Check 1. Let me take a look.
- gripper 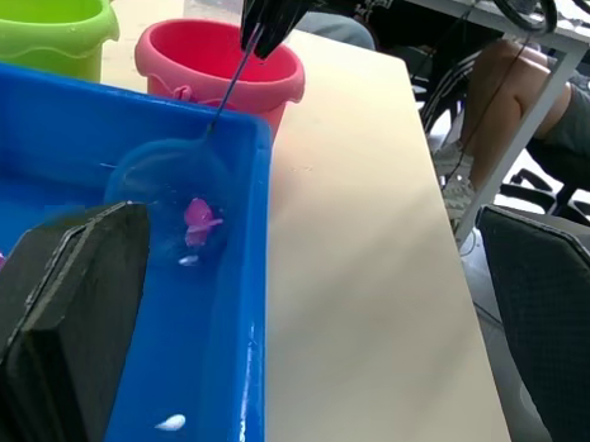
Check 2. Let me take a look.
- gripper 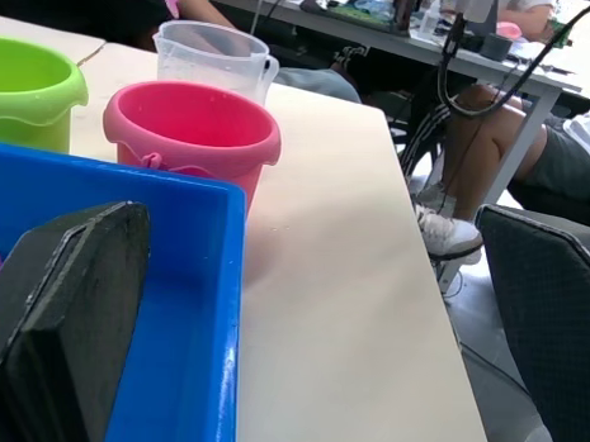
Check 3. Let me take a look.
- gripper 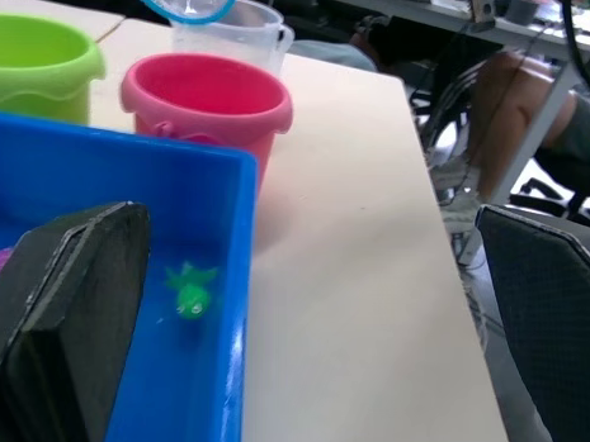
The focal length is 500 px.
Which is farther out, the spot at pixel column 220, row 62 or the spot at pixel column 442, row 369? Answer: spot at pixel column 220, row 62
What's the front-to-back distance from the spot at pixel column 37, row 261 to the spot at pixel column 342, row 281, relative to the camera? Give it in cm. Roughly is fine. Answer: 28
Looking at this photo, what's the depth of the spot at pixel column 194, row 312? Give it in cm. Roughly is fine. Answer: 27
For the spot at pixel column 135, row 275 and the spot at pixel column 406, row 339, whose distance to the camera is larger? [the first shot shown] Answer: spot at pixel column 406, row 339
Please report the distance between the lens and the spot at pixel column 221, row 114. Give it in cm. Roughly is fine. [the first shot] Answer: 29
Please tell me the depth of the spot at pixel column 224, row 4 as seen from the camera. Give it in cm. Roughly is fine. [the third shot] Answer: 31
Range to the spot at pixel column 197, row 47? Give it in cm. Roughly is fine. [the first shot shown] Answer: 37
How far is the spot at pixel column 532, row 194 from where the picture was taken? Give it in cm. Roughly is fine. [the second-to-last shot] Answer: 137
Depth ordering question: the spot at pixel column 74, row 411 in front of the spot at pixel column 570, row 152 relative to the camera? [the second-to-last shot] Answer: yes
